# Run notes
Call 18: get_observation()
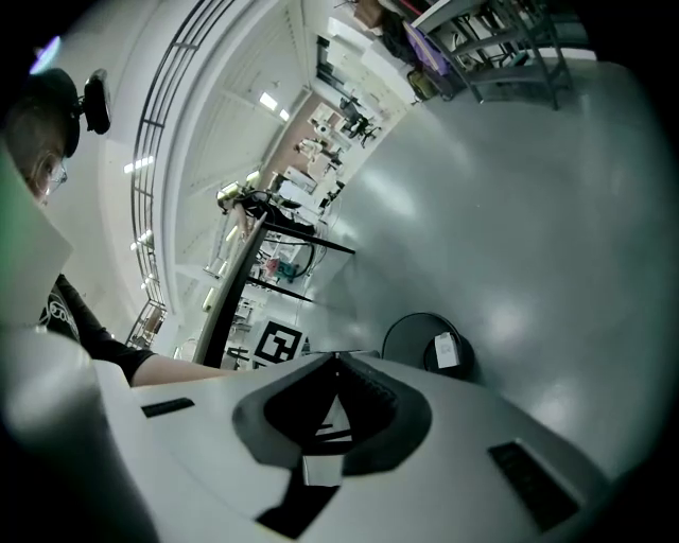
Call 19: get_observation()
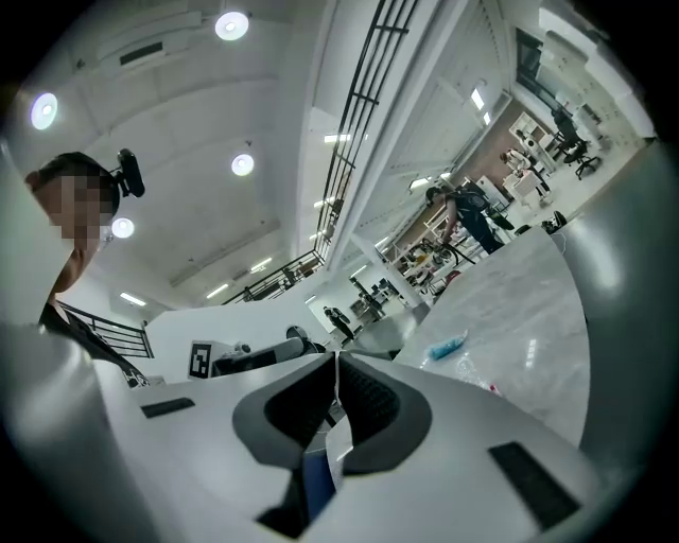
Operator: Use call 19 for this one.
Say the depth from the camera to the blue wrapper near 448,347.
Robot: about 0.42 m
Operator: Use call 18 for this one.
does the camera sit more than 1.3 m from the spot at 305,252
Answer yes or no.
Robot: yes
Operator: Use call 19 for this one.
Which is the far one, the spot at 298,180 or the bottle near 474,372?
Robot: the spot at 298,180
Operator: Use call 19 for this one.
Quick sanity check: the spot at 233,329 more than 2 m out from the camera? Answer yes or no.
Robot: yes
